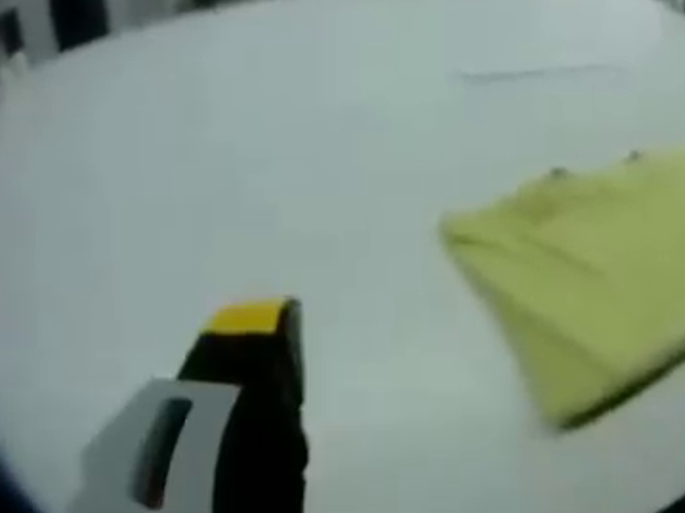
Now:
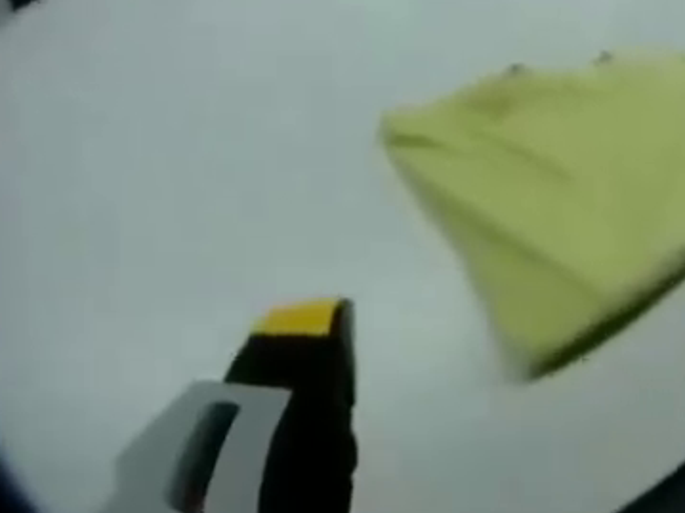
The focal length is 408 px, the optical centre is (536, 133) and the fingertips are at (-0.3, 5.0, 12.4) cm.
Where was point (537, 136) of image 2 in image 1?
[573, 239]
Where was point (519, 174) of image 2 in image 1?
[558, 272]
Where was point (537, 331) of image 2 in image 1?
[566, 397]
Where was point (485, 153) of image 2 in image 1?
[529, 256]
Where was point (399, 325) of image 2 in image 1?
[442, 389]
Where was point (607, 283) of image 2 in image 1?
[626, 360]
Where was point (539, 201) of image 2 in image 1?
[573, 295]
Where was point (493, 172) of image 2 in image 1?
[536, 271]
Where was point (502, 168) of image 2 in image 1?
[544, 267]
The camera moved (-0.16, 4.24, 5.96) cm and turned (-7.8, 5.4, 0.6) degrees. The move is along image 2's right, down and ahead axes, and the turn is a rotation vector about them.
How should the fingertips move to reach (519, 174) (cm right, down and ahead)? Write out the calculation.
In image 1: (558, 272)
Lens distortion: too large to triangulate
Depth: about 27.8 cm
Right of the camera = (x - centre x) * depth / focal length = (519 - 536) * 27.8 / 408 = -1.2 cm
Down from the camera = (y - centre y) * depth / focal length = (174 - 133) * 27.8 / 408 = 2.8 cm
Offset = (right, down, depth) - fingertips = (-1.2, 2.8, 27.8) - (-0.3, 5.0, 12.4) = (-0.9, -2.2, 15.4) cm
Is that point where the fingertips would close? no
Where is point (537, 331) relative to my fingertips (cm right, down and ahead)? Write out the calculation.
In image 1: (566, 397)
Lens distortion: too large to triangulate
Depth: about 19.8 cm
Right of the camera: about 0.1 cm
Down from the camera: about 10.5 cm
Offset = (right, down, depth) - fingertips = (0.1, 10.5, 19.8) - (-0.3, 5.0, 12.4) = (0.4, 5.5, 7.4) cm
Is that point where the fingertips would close? no
